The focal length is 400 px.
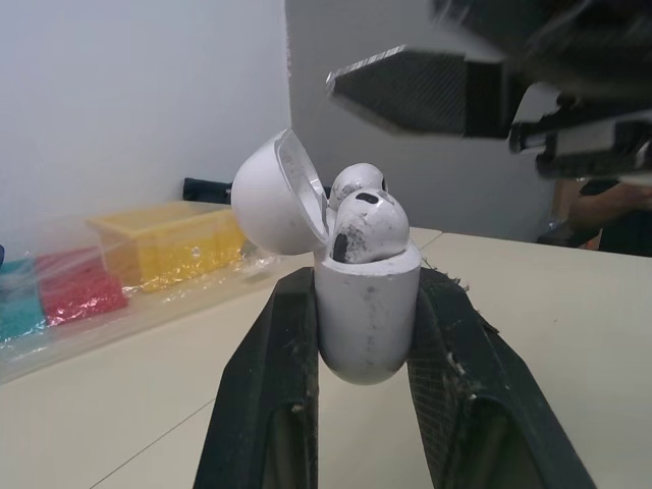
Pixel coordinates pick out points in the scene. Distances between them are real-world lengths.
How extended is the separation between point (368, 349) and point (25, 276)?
450 mm

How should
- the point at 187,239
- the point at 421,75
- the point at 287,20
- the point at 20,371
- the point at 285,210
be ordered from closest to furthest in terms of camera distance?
the point at 285,210 < the point at 421,75 < the point at 20,371 < the point at 187,239 < the point at 287,20

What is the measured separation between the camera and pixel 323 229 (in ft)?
0.247

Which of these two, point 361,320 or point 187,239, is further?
point 187,239

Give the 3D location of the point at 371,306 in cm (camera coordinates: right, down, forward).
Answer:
(0.8, 1.1, 7.1)

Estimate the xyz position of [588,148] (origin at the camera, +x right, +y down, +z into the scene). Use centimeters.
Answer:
(7.7, -3.0, 11.6)

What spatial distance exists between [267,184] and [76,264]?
461 mm

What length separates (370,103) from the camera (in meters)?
0.112

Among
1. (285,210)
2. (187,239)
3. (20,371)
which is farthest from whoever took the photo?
(187,239)

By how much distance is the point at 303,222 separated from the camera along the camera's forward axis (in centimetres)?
7.1

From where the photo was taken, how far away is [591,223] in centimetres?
88.8

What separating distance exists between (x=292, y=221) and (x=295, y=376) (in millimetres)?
27

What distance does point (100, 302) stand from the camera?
0.391 m

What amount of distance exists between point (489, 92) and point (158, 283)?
399 millimetres

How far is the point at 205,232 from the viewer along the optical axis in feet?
1.580

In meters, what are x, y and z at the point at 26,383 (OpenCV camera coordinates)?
(-0.226, 0.102, 0.290)

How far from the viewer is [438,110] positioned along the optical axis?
12.5 centimetres

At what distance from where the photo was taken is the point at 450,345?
63 millimetres

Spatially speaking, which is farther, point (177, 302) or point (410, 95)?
point (177, 302)

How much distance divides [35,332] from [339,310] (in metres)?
0.387

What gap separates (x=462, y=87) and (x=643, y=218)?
0.976 m

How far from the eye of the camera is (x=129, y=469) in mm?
209
